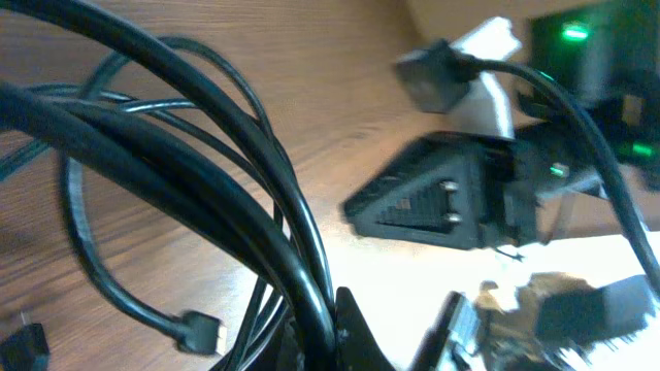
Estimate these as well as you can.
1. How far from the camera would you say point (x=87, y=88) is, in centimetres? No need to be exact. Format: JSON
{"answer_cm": 24}
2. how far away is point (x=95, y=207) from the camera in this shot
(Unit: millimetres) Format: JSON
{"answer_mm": 231}
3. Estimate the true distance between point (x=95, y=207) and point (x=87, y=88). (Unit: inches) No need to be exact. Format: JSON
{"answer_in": 4}
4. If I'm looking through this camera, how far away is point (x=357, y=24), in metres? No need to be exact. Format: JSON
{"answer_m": 0.57}
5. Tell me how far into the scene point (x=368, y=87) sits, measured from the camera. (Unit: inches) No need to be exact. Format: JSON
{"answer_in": 21}
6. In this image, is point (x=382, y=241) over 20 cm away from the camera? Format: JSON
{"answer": true}
